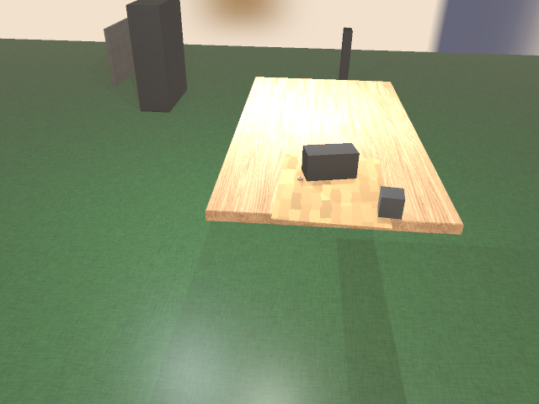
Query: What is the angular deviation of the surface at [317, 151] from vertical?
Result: 89 degrees
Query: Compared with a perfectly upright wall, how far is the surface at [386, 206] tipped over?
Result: 0 degrees
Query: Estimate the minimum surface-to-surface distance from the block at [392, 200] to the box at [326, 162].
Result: 12.3cm
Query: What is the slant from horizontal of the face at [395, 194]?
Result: 2 degrees
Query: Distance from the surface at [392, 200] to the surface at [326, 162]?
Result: 19.9cm
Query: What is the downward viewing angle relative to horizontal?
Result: 31 degrees
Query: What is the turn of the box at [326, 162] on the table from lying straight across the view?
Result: 8 degrees
